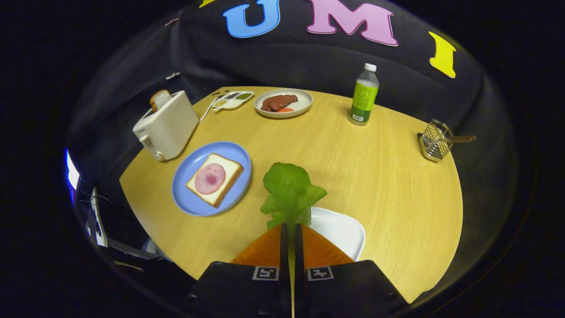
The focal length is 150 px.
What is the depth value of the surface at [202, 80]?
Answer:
81.0 centimeters
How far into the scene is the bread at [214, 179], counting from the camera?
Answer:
29.7 centimeters
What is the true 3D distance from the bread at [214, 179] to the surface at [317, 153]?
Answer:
24.0 centimeters
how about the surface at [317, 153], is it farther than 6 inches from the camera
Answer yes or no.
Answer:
Yes
